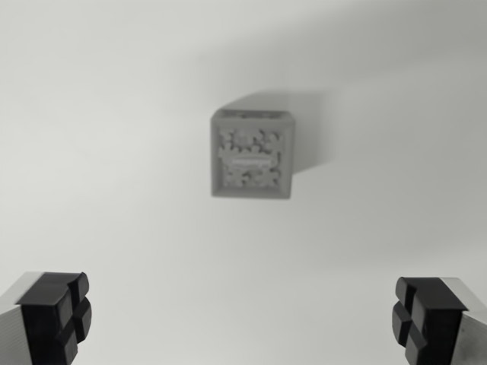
Input: Is the breadth of the grey cube smaller than 4.2 in? Format: JSON
Output: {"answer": true}
Input: What's the camera depth reading for the grey cube? Answer in inches. Format: JSON
Output: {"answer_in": 9.9}
